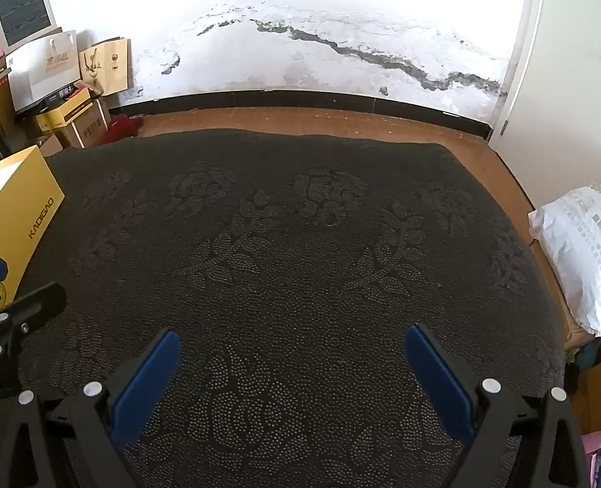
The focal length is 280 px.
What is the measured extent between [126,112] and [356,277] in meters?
1.886

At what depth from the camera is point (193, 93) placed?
1.360 meters

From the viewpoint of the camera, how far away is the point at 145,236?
274mm

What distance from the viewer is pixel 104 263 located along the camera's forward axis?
0.249 m

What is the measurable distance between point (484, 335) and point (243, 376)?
223mm

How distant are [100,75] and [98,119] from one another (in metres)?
0.267

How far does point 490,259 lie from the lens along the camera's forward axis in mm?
270

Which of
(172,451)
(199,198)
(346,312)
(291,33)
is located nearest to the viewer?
(172,451)

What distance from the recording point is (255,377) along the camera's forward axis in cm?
19.2

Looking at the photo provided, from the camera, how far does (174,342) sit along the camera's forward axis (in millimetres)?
100

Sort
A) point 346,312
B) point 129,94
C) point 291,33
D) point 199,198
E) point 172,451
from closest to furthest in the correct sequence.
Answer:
point 172,451
point 346,312
point 199,198
point 291,33
point 129,94

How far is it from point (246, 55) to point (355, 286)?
1.451 meters

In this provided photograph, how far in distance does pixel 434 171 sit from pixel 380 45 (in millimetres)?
1213

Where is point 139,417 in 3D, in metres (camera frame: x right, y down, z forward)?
(-0.051, 0.055, 0.064)

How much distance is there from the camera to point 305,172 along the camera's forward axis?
347 mm

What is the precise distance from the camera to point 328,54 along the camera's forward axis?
119.2cm

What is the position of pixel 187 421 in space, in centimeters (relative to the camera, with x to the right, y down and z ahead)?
(-8.5, 13.4, 16.5)

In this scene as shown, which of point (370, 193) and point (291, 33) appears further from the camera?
point (291, 33)

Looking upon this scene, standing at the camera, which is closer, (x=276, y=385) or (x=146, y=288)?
(x=276, y=385)

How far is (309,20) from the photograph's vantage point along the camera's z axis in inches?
41.18

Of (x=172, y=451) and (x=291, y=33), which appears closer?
(x=172, y=451)

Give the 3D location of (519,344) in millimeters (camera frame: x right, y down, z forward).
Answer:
(227, 100, 203)

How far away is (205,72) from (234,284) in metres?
1.501
